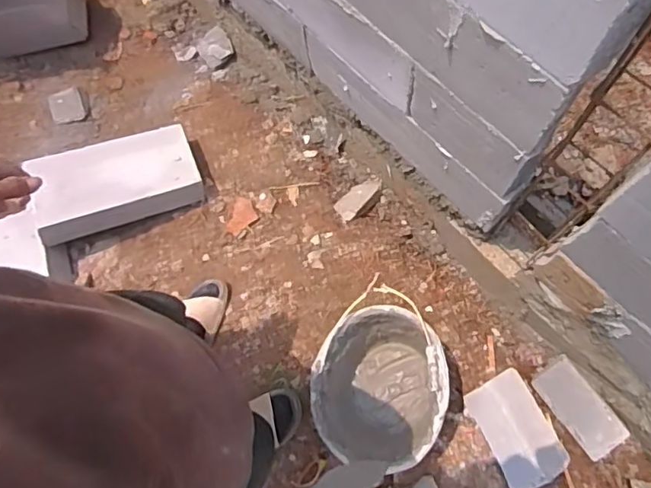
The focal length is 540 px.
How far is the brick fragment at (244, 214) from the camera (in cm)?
143.9
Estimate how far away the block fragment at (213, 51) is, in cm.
167.8
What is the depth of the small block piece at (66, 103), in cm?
160.6
